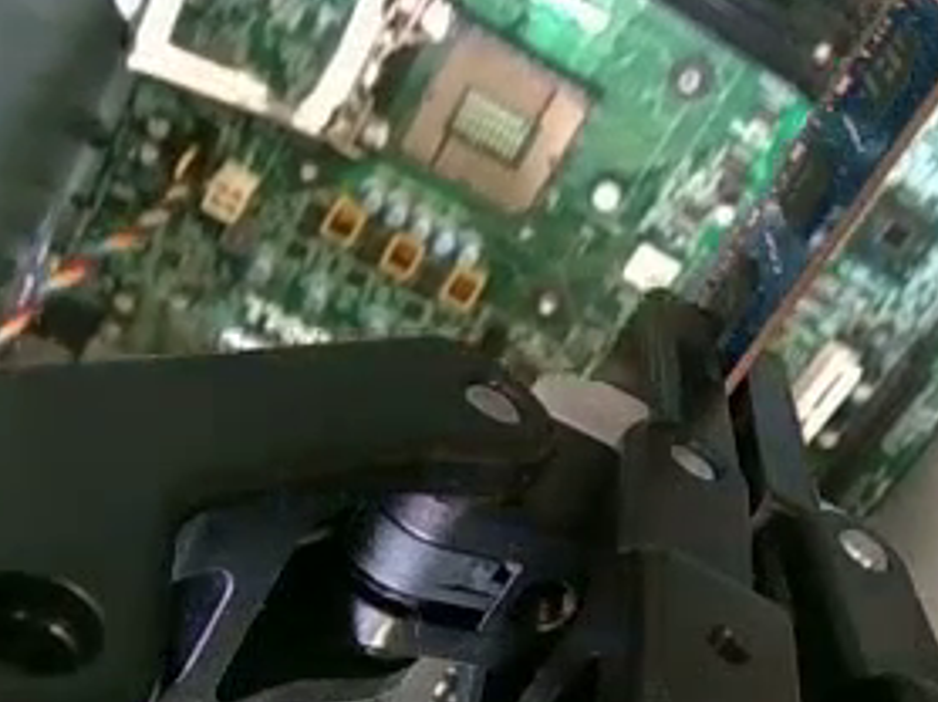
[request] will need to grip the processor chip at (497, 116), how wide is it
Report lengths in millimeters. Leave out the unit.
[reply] 39
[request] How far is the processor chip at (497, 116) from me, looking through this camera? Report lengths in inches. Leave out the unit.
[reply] 13.9
